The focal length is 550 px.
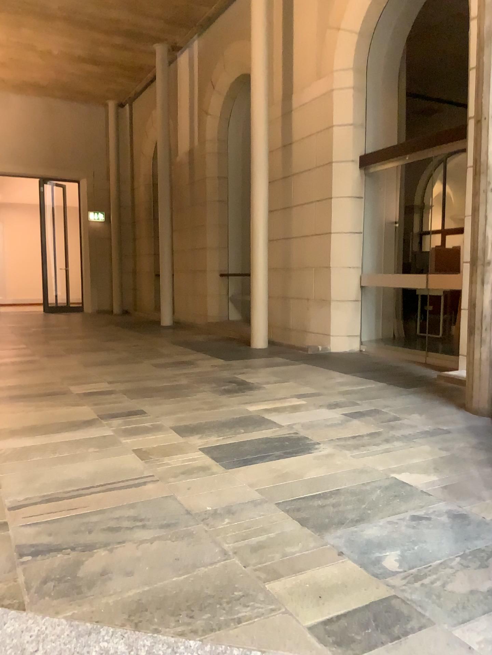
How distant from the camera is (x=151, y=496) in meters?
2.15

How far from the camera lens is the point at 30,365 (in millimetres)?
4902

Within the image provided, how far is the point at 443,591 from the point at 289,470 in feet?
3.27

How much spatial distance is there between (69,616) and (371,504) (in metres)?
1.15

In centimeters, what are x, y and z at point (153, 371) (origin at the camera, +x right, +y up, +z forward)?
(-79, -44, 477)

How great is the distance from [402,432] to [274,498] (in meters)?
1.13

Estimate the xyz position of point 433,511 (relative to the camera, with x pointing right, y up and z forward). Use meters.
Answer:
(0.69, -0.70, 2.01)

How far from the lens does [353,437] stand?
2.91m

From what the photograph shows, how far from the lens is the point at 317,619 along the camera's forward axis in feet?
4.52

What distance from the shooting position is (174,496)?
85.0 inches

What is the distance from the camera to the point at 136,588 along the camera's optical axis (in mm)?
1527

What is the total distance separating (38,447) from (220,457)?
921mm

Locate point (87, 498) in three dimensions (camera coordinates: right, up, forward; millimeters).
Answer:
(-612, -694, 2123)

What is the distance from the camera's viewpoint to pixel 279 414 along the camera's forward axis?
11.2ft

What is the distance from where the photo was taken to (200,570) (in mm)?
1615

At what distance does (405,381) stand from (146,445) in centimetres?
233

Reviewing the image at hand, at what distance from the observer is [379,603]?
1.44m
